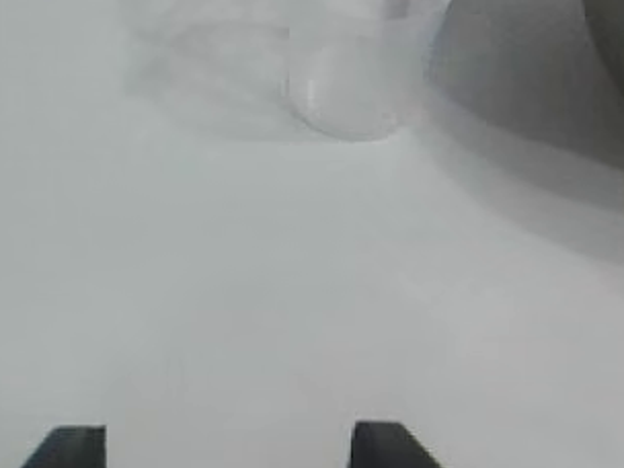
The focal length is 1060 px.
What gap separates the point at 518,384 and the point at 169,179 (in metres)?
0.158

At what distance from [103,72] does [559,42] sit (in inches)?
8.00

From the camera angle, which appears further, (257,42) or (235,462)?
(257,42)

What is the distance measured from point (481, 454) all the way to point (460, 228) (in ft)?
0.310

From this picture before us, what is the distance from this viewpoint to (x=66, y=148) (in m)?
0.434

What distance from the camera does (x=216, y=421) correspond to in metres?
0.368

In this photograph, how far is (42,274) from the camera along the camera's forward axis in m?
0.398

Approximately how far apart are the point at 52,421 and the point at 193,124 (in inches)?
5.77

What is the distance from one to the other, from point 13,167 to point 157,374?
0.114 meters

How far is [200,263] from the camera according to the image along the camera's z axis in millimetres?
406

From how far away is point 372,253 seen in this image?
414 mm

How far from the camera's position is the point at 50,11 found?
0.481 metres

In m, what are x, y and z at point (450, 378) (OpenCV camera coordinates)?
(0.050, 0.052, 0.385)

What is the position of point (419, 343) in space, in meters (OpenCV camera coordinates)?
(0.039, 0.040, 0.392)

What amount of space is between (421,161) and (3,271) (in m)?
0.174

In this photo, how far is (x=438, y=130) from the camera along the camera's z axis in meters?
0.452

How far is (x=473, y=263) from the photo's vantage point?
415mm

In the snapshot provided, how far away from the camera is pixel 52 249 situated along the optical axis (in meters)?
0.405

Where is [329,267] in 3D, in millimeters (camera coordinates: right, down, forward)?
(7, 13, 408)
